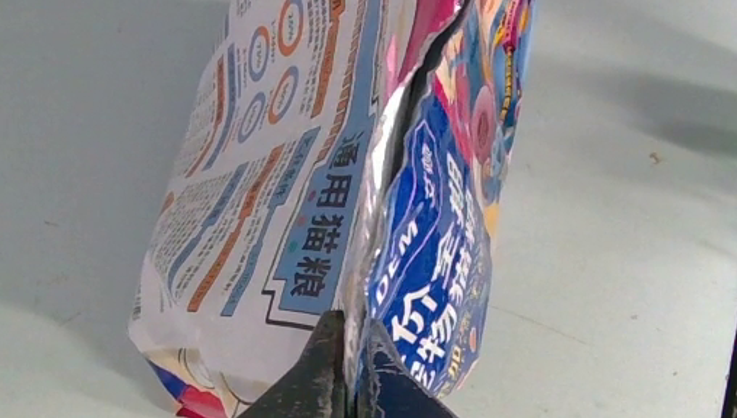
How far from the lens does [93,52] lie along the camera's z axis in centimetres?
46.1

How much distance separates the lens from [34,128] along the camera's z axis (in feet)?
1.440

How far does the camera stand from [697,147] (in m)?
0.468

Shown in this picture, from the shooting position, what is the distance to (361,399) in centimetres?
9.3

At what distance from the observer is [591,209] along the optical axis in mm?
446

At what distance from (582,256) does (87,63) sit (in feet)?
1.248

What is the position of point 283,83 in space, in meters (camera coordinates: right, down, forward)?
(-0.033, -0.049, 0.249)

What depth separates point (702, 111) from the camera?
479 millimetres

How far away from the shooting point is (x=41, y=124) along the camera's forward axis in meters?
0.440

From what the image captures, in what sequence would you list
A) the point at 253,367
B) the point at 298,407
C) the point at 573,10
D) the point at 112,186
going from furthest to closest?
1. the point at 573,10
2. the point at 112,186
3. the point at 253,367
4. the point at 298,407

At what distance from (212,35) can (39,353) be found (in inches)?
9.97

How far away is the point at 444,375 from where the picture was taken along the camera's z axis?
21.1 cm

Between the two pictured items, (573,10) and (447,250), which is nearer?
(447,250)

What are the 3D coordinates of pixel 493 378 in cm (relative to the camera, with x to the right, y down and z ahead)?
(8.2, 11.1, 40.2)

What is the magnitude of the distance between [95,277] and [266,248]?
0.265m

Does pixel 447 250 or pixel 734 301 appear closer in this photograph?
pixel 447 250

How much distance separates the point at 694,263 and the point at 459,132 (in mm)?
309

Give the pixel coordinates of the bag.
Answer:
(369, 151)
